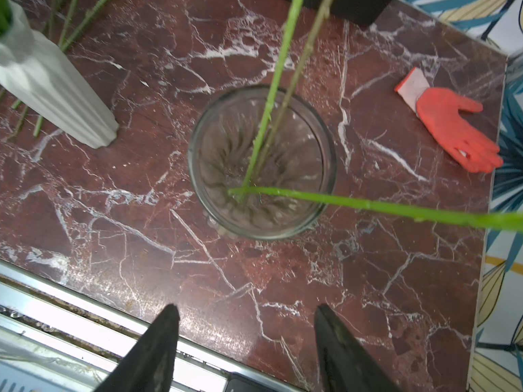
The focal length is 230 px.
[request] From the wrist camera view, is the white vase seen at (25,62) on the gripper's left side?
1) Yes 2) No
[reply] 1)
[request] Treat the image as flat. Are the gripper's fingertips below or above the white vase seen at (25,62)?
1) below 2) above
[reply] 1)
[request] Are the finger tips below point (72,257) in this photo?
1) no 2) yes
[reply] 2)
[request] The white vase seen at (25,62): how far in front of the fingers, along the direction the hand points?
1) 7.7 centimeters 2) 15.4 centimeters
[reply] 2)
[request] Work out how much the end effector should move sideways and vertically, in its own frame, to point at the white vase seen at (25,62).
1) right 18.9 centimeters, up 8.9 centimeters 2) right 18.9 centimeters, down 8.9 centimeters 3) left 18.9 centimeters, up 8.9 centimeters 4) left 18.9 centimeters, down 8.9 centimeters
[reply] 3)
